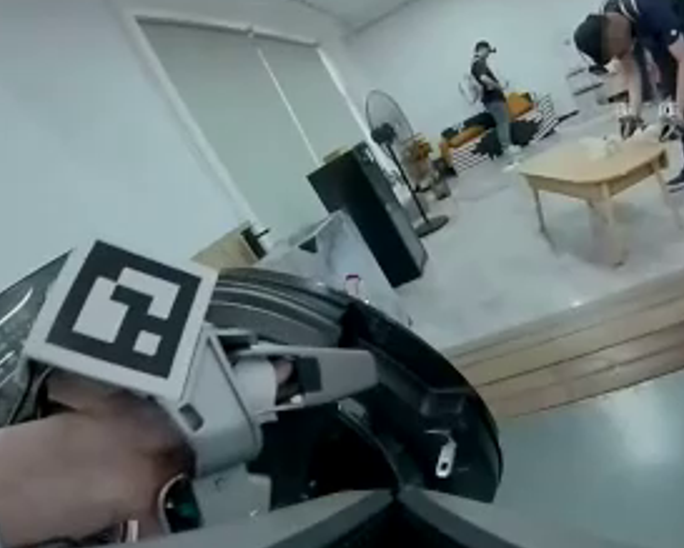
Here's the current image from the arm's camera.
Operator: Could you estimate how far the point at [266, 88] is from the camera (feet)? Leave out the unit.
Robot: 11.2
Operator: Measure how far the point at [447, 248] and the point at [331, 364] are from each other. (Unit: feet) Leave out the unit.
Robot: 9.7
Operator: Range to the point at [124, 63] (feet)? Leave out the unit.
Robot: 6.0
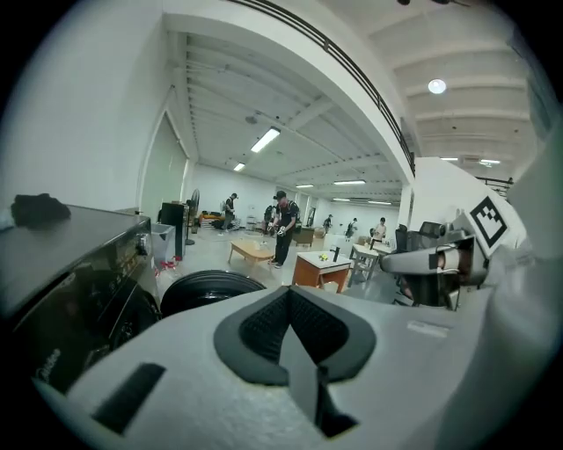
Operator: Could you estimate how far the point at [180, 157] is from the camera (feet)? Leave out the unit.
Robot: 10.4
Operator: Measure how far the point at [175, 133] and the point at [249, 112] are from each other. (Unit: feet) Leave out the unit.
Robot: 5.8
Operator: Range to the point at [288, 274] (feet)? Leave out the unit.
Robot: 8.4
